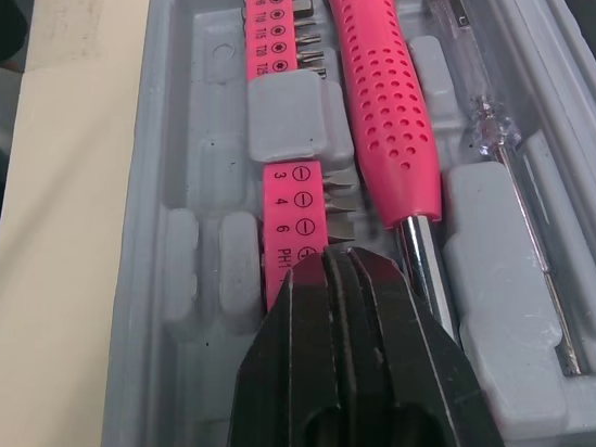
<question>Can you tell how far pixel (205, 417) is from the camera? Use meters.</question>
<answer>Approx. 0.094 m.</answer>
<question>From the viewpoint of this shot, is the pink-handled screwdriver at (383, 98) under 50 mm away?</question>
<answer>No.</answer>
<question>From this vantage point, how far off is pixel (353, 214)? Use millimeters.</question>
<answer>Approx. 110 mm.</answer>
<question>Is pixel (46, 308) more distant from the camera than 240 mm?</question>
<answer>No.</answer>
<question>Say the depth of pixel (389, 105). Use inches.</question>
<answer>Approx. 4.3 in.</answer>
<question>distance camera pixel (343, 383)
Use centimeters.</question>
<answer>Approx. 5.8 cm.</answer>
